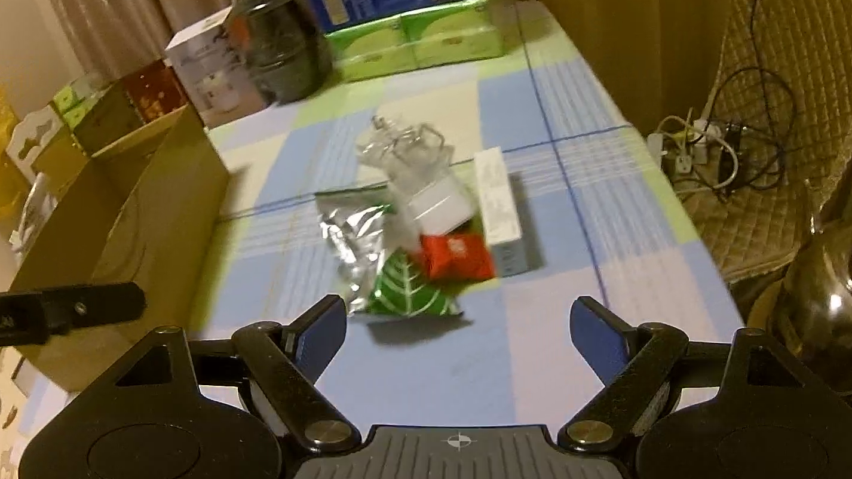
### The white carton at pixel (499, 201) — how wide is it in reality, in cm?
The white carton at pixel (499, 201): about 3.0 centimeters.

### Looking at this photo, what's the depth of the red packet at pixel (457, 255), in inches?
About 13.9 inches from the camera.

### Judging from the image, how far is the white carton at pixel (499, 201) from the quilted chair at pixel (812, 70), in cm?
That's roughly 60.5 centimeters.

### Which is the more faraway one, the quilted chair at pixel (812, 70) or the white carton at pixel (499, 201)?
The quilted chair lies farther out.

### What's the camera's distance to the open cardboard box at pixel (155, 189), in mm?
It's 401 millimeters away.

